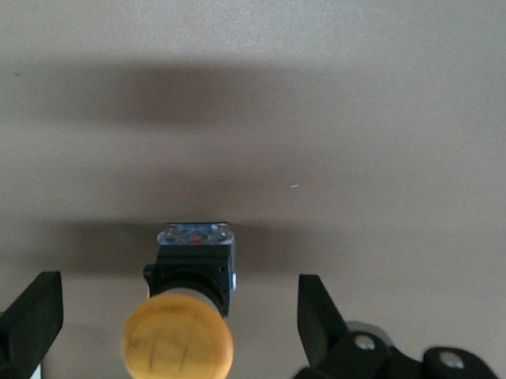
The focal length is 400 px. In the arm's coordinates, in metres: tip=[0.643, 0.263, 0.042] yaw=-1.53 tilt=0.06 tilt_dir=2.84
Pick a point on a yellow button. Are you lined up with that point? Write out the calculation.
Yellow button: at (178, 343)
Going straight down, the gripper lands at: (183, 284)
Offset right in the image ≈ 0.001 m
Offset up in the image ≈ -0.001 m
Image right, in the arm's axes = (cos(yaw), sin(yaw)) = (cos(-1.53), sin(-1.53)) = (0.041, -0.999)
Image up, in the arm's axes = (-sin(yaw), cos(yaw)) = (0.999, 0.041)
Move = offset right × image right + offset up × image up = 0.001 × (0.041, -0.999) + (-0.001) × (0.999, 0.041) = (-0.001, -0.001) m
Goal = tip + move = (0.643, 0.263) + (-0.001, -0.001) = (0.642, 0.262) m
Distance to move = √((-0.001)² + (-0.001)²) = 0.001 m
Lined up (within 0.02 m)? 0.001 < 0.02, so yes
